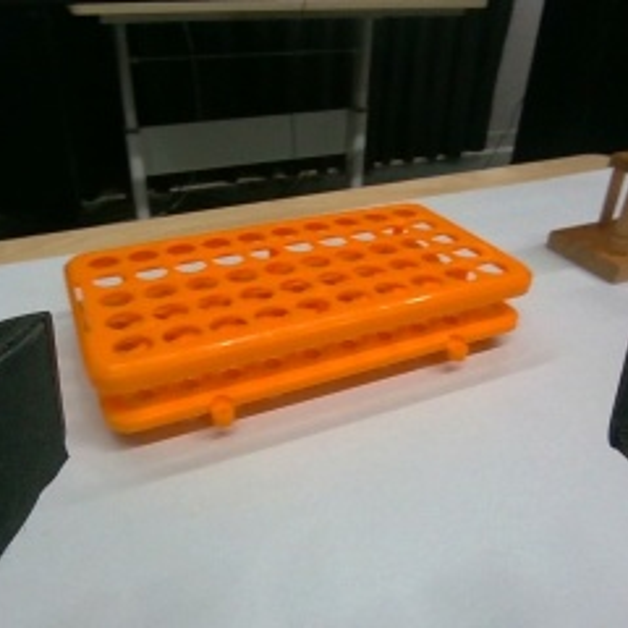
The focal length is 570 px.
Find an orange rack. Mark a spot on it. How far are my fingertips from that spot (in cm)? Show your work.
Where the fingertips would meet: pixel (331, 353), depth: about 11.4 cm
Orange rack: pixel (231, 317), depth: about 27.7 cm
Ahead = object depth - fingertip depth = 27.7 - 11.4 = 16.3 cm
Right of the fingertips: about -3.5 cm
Down from the fingertips: about -0.6 cm
Total distance = sqrt(ahead^2 + right^2 + down^2) = sqrt(16.3^2 + (-3.5)^2 + (-0.6)^2) = 16.7 cm
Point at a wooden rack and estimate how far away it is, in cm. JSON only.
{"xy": [600, 244], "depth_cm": 42.8}
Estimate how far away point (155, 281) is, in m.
0.31
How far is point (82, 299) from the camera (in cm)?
28.8
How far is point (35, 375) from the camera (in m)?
0.08
